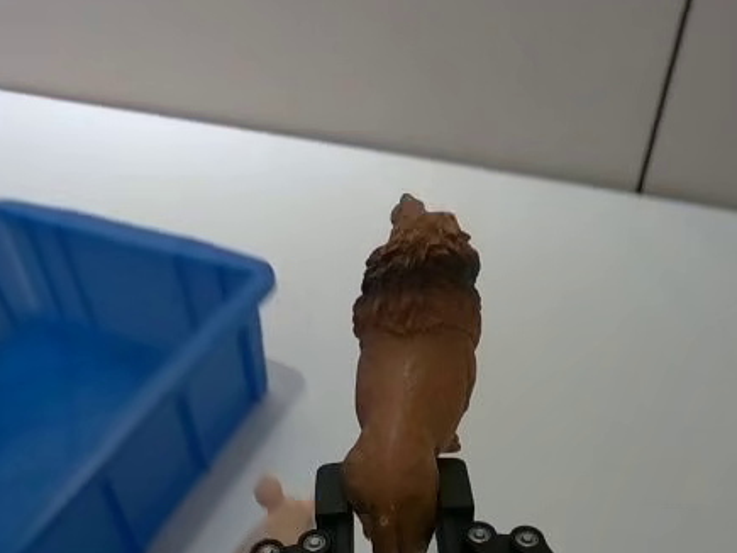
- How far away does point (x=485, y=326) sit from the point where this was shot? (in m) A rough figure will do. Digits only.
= 0.39
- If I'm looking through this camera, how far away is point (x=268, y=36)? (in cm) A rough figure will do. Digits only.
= 56
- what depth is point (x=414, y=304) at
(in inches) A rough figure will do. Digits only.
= 7
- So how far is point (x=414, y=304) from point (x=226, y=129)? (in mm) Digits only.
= 486
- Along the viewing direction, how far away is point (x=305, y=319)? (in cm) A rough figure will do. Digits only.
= 39
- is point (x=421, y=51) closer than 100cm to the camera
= yes
